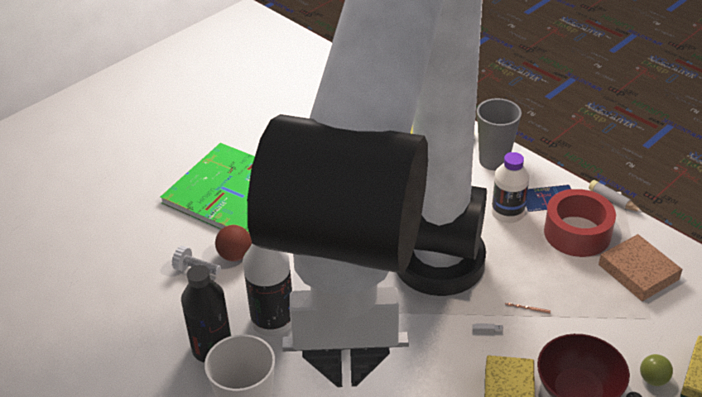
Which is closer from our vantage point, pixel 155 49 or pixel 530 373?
pixel 530 373

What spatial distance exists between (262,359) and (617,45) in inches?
100.42

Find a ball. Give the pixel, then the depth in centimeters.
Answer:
(233, 242), 145.0 centimeters

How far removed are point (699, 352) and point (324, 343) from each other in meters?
0.695

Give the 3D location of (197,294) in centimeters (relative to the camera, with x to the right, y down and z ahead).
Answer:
(-20.3, 12.6, 126.4)

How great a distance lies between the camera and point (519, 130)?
309.1cm

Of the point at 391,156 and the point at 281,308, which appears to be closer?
the point at 391,156

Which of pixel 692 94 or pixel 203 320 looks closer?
pixel 203 320

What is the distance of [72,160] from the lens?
167.9 centimetres

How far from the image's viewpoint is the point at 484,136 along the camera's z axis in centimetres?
158.7

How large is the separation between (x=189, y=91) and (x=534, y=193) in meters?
0.686

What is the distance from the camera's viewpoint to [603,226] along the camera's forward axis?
1.459 meters

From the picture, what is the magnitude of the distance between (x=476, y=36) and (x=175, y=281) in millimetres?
626

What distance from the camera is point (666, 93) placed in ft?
10.568

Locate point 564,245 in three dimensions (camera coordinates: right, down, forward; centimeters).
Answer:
(32.9, 7.2, 147.4)

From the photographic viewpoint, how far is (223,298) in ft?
4.233

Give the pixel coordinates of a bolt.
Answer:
[187,260]

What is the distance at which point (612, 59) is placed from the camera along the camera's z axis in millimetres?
3372

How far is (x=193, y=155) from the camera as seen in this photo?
1683 millimetres
